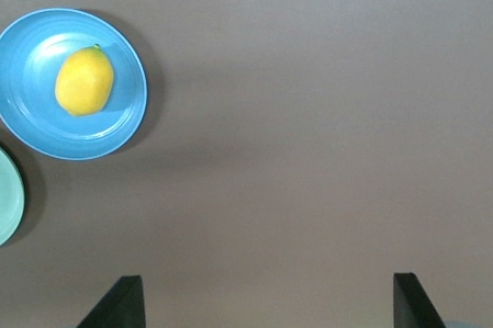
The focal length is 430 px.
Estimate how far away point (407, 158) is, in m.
0.62
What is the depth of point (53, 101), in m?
0.56
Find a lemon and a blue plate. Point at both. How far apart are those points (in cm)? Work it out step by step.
Lemon: at (87, 75), depth ≈ 49.5 cm
Blue plate: at (30, 52), depth ≈ 54.5 cm
Gap across the image ≈ 10.6 cm
Depth gap = 54.5 − 49.5 = 5.0 cm
Straight-line distance = √(gap across the image² + depth gap²) = √(10.6² + 5.0²) = 11.7 cm
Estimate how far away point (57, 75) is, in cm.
50.7
